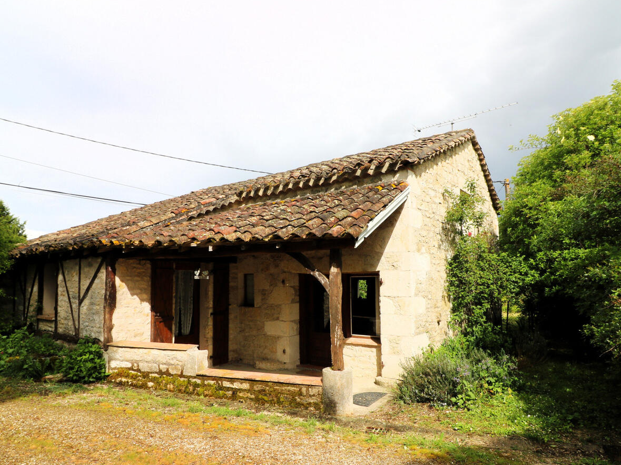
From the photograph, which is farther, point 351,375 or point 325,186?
point 325,186

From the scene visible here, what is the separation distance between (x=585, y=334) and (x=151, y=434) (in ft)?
20.6

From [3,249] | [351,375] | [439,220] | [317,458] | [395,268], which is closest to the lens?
[317,458]

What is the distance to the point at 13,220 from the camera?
14139 millimetres

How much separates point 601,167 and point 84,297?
34.2 feet

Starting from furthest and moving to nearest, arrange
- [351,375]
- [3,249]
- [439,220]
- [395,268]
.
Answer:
1. [3,249]
2. [439,220]
3. [395,268]
4. [351,375]

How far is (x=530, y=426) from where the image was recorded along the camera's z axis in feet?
16.3

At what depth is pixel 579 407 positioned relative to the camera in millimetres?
5449

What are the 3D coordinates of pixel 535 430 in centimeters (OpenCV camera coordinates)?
(301, 265, 486)

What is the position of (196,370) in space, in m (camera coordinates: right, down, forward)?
(-2.06, 2.49, 6.59)

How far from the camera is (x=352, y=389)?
235 inches

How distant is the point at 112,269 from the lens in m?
7.62

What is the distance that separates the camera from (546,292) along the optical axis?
8116 mm

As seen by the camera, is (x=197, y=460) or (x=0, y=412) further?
(x=0, y=412)

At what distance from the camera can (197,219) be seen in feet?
29.6

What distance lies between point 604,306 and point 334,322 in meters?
3.90

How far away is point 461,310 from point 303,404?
4.50m

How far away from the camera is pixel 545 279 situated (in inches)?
323

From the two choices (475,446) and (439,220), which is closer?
(475,446)

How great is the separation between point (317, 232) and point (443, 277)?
394 cm

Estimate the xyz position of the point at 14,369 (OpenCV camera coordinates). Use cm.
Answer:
(-617, 285, 764)

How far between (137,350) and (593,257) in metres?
8.18

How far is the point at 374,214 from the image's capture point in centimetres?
578
